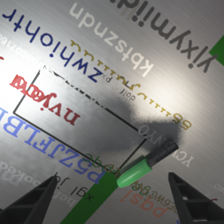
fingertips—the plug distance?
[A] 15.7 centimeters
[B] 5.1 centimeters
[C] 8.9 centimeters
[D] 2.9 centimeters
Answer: D
